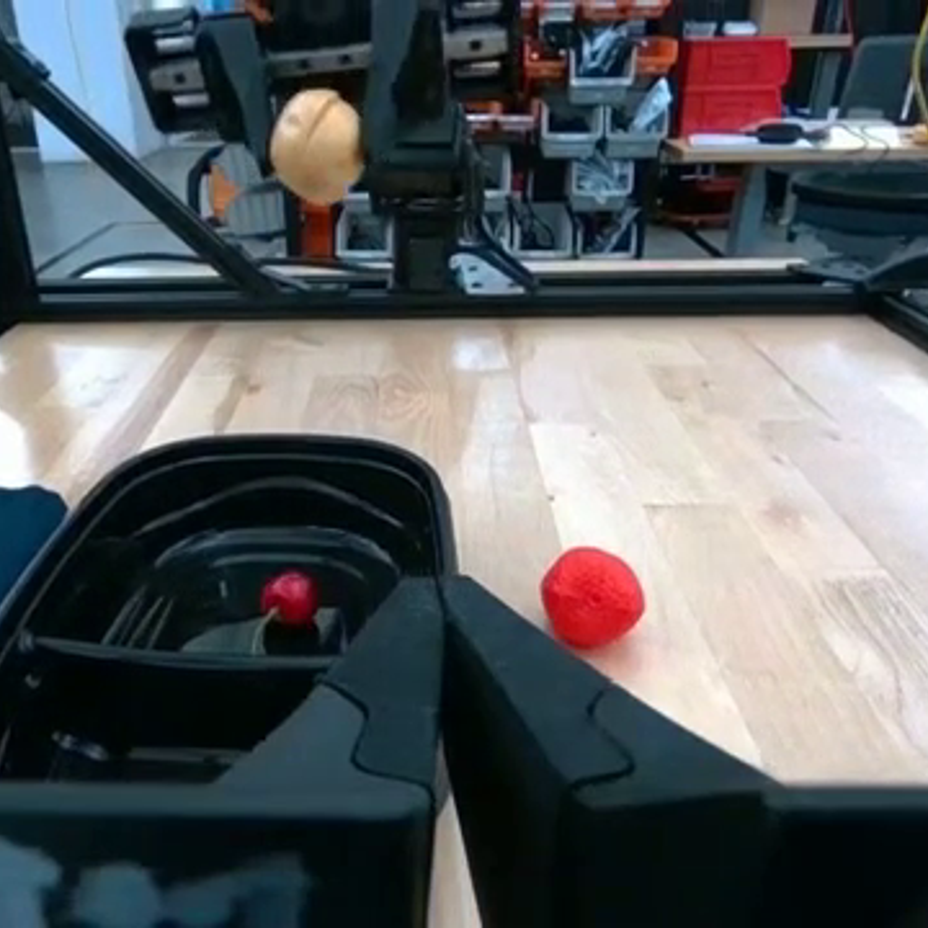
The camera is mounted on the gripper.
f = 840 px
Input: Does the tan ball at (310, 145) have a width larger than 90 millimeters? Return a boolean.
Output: false
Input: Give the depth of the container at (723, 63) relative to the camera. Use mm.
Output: ~2047 millimeters
